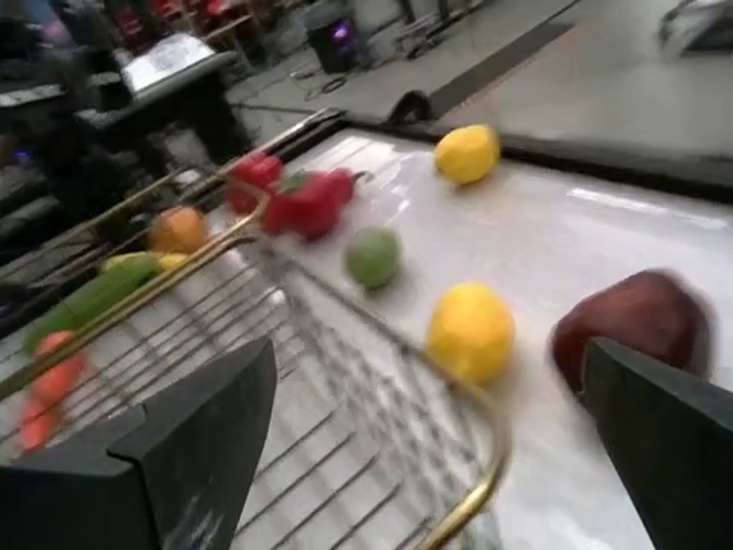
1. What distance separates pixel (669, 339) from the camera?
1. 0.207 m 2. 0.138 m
1. 0.207 m
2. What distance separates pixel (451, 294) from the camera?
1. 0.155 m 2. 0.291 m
2. 0.291 m
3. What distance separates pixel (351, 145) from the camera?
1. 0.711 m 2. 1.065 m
1. 0.711 m
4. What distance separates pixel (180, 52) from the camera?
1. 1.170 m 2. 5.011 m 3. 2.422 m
1. 1.170 m
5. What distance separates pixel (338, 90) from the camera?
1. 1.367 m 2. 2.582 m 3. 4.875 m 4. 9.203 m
3. 4.875 m
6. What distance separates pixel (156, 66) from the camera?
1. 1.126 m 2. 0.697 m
1. 1.126 m
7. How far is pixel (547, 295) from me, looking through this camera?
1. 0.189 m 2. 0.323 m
2. 0.323 m
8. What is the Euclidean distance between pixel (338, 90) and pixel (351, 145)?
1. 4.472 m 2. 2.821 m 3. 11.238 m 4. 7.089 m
1. 4.472 m
